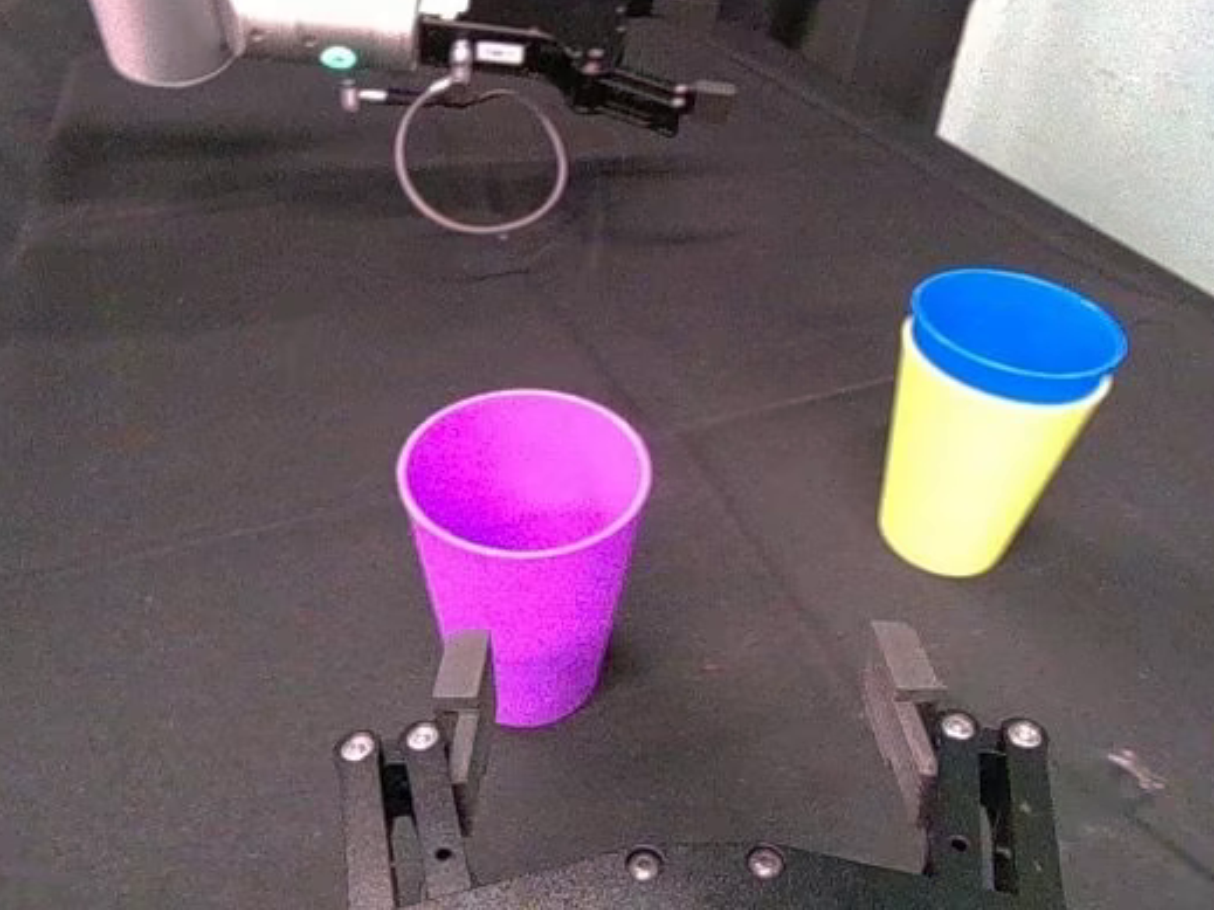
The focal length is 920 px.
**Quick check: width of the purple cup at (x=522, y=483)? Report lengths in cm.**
around 5.6 cm

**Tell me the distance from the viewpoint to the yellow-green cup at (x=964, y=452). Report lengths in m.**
around 0.288 m

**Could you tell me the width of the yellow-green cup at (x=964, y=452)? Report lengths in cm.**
around 5.5 cm

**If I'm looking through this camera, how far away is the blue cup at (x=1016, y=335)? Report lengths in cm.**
around 31.8 cm

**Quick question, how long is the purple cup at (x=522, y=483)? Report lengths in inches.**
around 3.6 in

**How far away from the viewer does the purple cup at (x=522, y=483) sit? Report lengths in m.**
around 0.276 m

